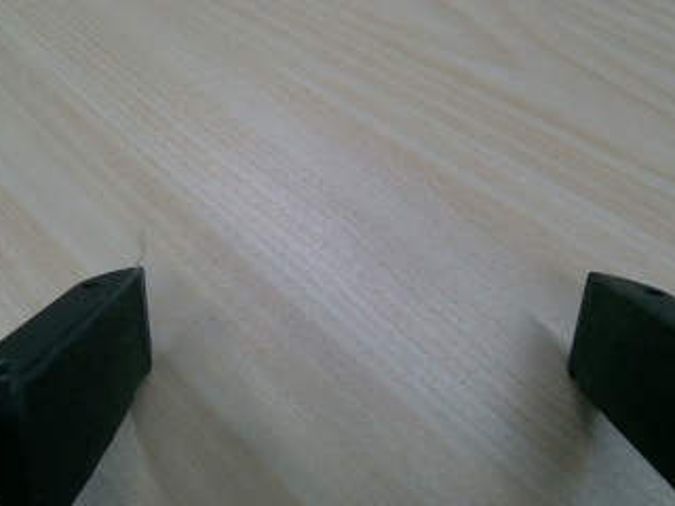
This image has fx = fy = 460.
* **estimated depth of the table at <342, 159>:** 12.5 cm
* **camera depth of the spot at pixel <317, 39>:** 14.7 cm
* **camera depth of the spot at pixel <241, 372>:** 9.8 cm
